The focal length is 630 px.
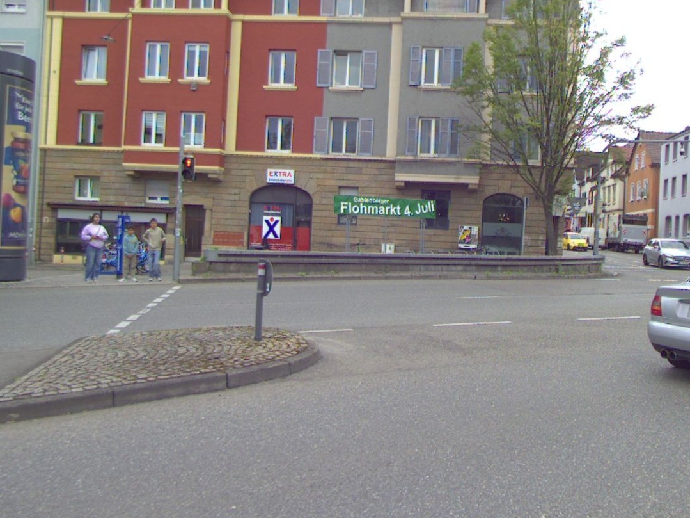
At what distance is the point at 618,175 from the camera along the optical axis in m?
69.7

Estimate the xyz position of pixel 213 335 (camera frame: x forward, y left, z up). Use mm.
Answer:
(7375, 1503, -837)

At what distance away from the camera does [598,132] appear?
979 inches

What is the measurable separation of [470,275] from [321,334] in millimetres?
11374

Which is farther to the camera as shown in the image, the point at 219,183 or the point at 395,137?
the point at 219,183

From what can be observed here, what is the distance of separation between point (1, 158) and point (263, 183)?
18206 mm

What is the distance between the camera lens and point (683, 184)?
164 feet

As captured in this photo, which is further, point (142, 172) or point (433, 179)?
point (142, 172)

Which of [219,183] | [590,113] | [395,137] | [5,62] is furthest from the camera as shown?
[219,183]

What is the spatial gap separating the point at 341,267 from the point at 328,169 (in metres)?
13.9

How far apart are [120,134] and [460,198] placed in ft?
56.2

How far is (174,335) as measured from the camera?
7328 millimetres

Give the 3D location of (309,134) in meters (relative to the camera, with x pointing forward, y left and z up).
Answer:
(31.16, 1.76, 5.94)

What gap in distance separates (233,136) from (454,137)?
36.2ft

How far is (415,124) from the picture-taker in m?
29.6

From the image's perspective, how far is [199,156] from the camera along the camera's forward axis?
102 feet

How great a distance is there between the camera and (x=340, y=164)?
30952 mm

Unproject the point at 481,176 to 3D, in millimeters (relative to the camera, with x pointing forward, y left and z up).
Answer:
(29974, -6606, 3821)

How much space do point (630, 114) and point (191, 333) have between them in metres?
21.6

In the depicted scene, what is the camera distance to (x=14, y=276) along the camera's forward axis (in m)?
14.2

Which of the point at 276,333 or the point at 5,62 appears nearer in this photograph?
the point at 276,333

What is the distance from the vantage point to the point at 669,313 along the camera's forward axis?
6066 millimetres

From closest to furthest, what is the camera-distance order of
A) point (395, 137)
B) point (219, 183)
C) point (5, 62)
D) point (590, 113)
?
point (5, 62) < point (590, 113) < point (395, 137) < point (219, 183)
